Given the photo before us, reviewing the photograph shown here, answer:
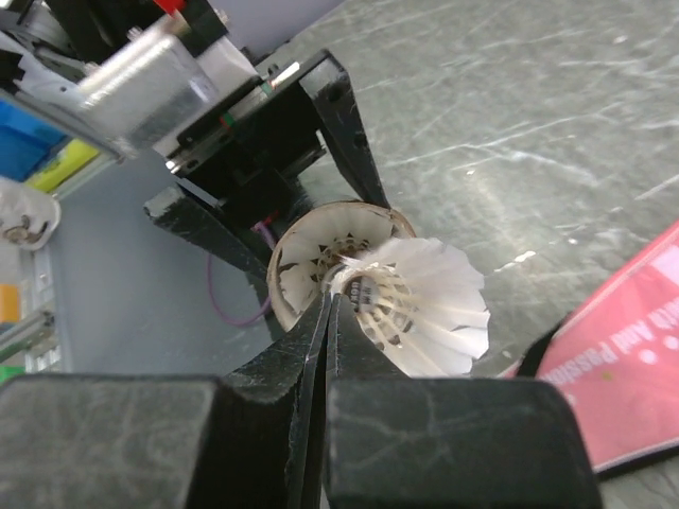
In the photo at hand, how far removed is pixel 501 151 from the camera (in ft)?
1.676

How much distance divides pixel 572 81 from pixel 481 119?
113 millimetres

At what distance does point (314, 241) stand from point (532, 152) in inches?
15.86

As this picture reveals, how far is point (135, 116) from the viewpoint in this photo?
0.139 m

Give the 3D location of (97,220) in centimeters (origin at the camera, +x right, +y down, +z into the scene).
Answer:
(-45.7, -5.9, 75.4)

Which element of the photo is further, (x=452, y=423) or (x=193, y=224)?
(x=193, y=224)

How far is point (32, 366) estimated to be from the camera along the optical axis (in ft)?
2.347

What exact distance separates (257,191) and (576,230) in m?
0.366

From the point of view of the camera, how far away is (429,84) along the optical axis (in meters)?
0.576

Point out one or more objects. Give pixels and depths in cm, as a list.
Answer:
- white shuttlecock (430,308): 16.2 cm
- pink cover (626,371): 37.2 cm

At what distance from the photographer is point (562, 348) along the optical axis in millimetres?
397

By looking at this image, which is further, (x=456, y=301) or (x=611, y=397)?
(x=611, y=397)

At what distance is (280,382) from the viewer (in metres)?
0.073

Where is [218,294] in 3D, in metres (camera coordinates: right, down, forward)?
(-0.189, 0.061, 0.605)

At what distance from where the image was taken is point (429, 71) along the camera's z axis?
1.905ft

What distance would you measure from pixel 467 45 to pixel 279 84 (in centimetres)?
47.2

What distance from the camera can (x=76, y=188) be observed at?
80.3 cm

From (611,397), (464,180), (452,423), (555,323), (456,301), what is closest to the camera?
(452,423)
